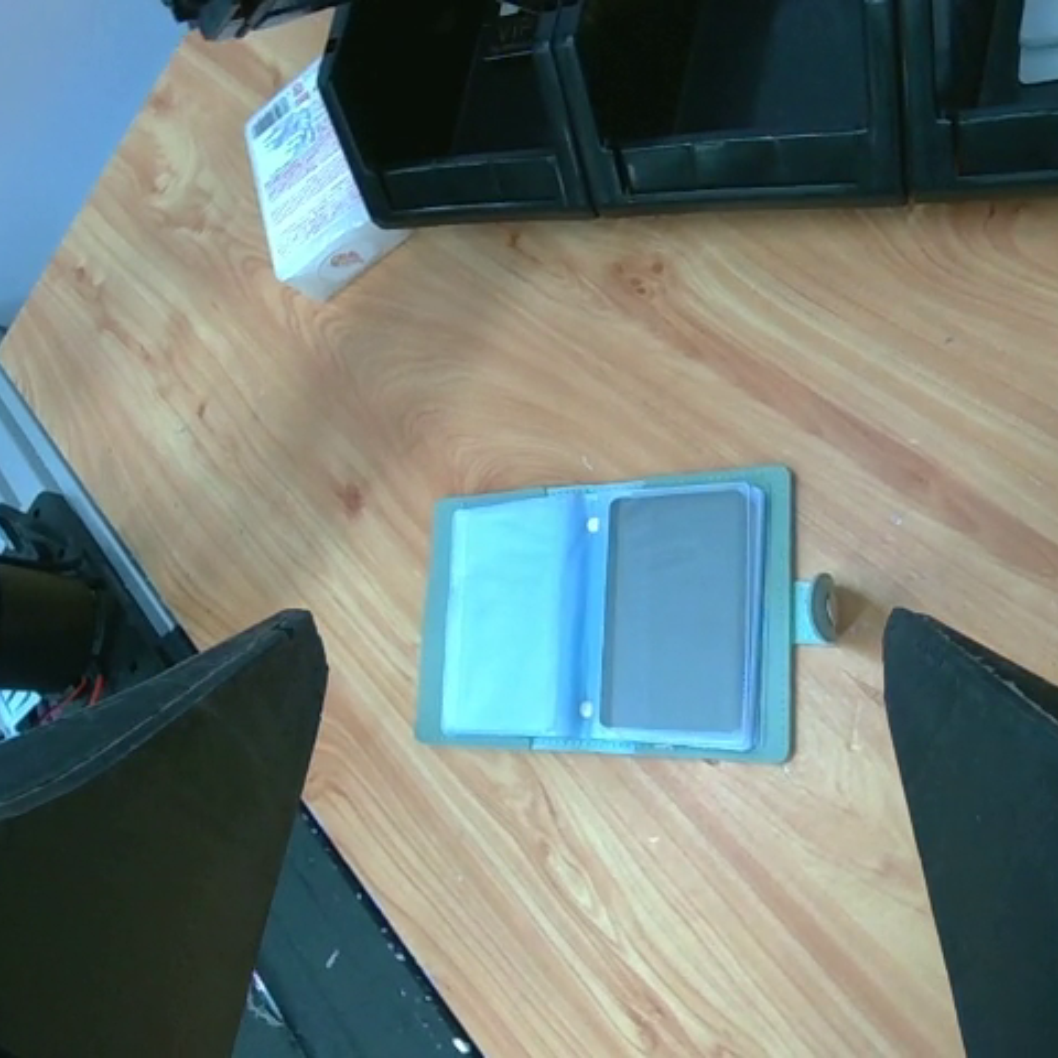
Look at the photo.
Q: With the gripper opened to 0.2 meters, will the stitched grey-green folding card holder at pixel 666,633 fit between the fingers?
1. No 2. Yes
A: 2
